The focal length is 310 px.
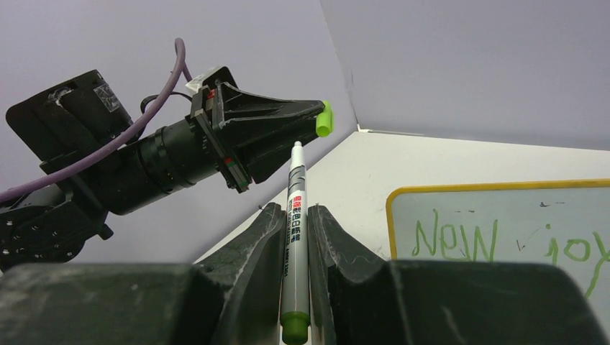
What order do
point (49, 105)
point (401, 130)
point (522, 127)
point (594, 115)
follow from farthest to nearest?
point (401, 130) > point (522, 127) > point (594, 115) > point (49, 105)

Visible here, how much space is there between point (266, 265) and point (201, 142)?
189mm

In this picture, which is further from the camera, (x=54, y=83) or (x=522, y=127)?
(x=522, y=127)

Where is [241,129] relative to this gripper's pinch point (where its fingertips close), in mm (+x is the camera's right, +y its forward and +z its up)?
(-44, 88, 51)

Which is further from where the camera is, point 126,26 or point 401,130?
point 401,130

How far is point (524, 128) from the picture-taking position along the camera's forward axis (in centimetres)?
64.4

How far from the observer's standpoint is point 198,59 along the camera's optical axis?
0.643 meters

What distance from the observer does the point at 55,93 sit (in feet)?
0.750

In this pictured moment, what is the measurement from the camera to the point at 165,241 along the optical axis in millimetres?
658

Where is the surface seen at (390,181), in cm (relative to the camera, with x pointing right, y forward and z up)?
(19.3, 69.0, -2.0)

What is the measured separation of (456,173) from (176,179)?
1.821ft

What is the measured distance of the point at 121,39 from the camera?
1.806 ft

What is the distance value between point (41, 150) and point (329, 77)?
744 millimetres

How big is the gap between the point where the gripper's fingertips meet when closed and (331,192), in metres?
0.594

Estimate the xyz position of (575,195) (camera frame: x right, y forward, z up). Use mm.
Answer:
(210, 238, -18)

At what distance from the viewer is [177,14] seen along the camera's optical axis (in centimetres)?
60.3

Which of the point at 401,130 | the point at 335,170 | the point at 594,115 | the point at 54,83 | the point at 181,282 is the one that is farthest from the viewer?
the point at 401,130

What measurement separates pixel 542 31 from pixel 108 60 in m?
0.756

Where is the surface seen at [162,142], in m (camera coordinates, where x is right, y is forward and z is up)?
(-0.120, 0.266, 0.025)

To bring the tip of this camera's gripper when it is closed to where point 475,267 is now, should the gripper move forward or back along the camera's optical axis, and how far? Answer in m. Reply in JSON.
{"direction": "back", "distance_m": 0.117}

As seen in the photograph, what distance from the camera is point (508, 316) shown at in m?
0.029

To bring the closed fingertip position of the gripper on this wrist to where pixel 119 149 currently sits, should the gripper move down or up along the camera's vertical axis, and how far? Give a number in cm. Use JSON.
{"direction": "up", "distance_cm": 3.8}

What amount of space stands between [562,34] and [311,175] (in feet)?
1.884

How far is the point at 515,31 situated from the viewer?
21.99 inches

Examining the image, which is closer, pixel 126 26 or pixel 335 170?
pixel 126 26

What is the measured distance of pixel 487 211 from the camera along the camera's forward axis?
0.271 meters

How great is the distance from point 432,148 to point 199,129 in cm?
63.7
